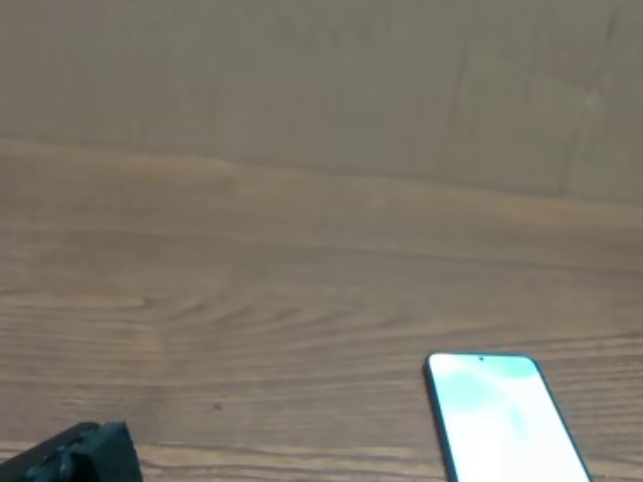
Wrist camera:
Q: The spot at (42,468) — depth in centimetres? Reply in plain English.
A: The estimated depth of the spot at (42,468) from the camera is 7.7 cm.
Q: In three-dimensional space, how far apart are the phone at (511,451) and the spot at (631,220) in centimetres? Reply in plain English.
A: The phone at (511,451) and the spot at (631,220) are 40.2 cm apart.
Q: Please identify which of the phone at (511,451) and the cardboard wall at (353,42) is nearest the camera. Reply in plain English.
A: Depth-wise, of the phone at (511,451) and the cardboard wall at (353,42), the nearer is the phone.
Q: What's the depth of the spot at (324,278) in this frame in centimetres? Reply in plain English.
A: From the lens, the spot at (324,278) is about 43.6 cm away.
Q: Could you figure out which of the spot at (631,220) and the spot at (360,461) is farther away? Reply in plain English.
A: Of the two, the spot at (631,220) and the spot at (360,461), the farther is the spot at (631,220).
